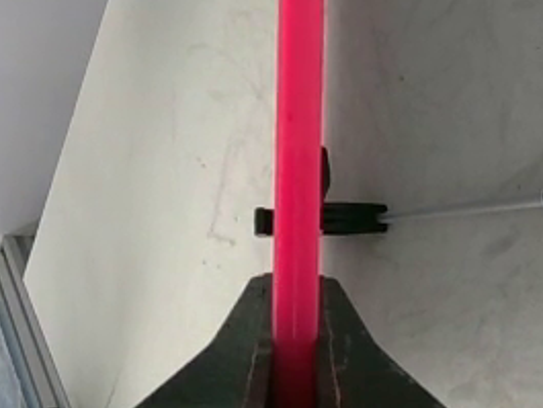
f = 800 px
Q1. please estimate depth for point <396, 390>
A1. around 9.1 centimetres

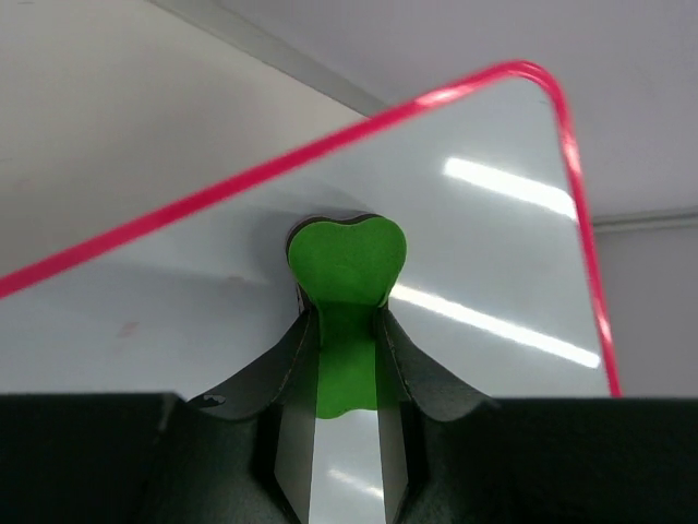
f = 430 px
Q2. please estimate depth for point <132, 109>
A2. around 22.0 centimetres

